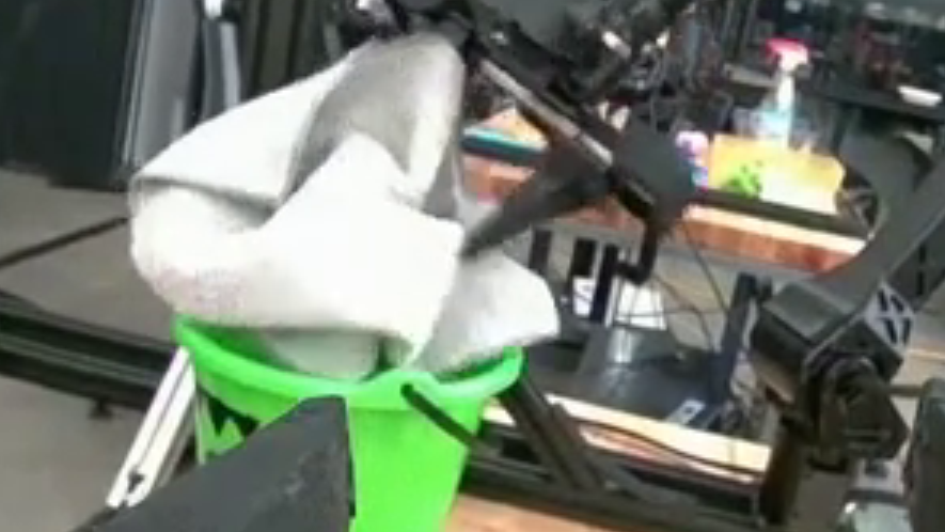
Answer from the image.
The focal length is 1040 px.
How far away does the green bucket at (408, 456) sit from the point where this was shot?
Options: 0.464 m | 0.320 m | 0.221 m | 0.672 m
0.464 m
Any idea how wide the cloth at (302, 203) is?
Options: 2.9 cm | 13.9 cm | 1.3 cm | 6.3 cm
13.9 cm
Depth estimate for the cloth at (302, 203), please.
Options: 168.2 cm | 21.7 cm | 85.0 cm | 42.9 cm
42.9 cm
